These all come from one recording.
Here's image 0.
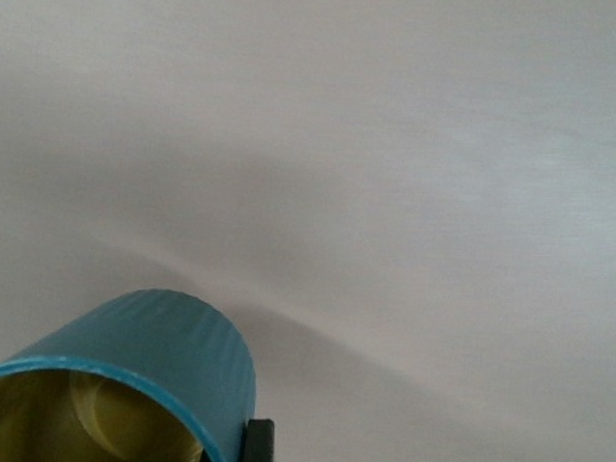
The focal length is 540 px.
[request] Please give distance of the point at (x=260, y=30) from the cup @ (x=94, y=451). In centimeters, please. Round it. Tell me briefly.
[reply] 19 cm
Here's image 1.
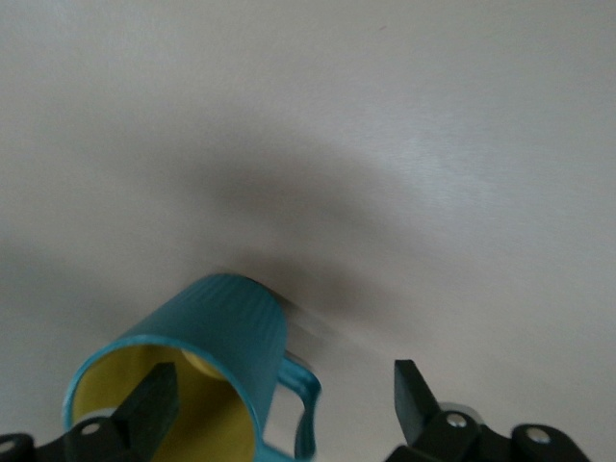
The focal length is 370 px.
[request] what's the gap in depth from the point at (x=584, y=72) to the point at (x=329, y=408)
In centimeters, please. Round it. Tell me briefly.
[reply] About 5 cm further away.
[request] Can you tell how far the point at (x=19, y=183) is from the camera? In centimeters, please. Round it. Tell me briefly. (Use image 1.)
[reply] 23 cm.
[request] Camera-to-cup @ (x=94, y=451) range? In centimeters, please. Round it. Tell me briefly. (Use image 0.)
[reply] Looks like 20 cm.
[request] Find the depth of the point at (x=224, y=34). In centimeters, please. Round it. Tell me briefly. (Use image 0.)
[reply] Estimated at 24 cm.
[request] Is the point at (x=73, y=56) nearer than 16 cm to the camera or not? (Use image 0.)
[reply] No
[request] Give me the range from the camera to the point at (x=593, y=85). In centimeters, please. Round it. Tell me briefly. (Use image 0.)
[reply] The depth is 23 cm.
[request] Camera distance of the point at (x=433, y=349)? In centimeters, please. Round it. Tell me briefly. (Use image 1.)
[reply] 22 cm, roughly.
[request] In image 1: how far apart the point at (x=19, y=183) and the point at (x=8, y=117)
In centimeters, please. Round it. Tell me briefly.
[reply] Straight line: 4 cm.
